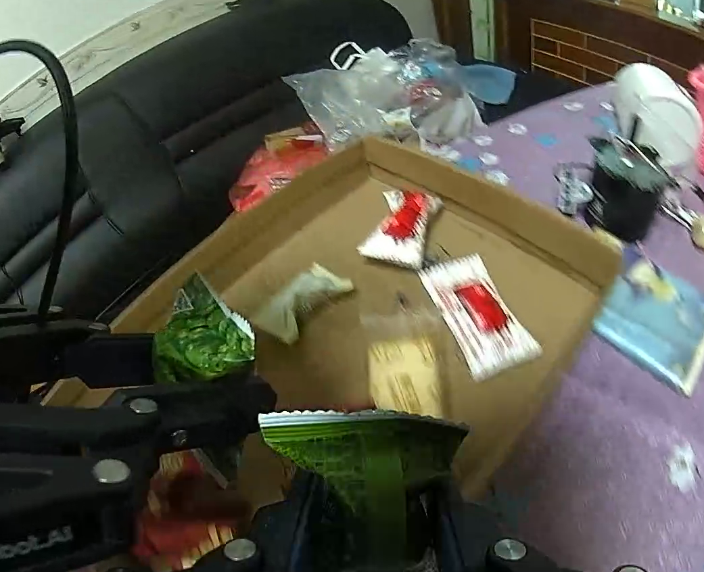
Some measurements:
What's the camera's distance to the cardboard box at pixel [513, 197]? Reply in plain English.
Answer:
Looks like 225 mm.
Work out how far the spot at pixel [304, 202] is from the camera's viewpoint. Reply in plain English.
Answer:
286 mm from the camera.
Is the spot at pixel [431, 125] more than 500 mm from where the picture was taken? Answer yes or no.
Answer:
yes
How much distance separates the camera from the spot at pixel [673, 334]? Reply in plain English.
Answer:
The spot at pixel [673, 334] sits about 188 mm away.
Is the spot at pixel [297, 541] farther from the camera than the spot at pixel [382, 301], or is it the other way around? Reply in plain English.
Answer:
It's the spot at pixel [382, 301].
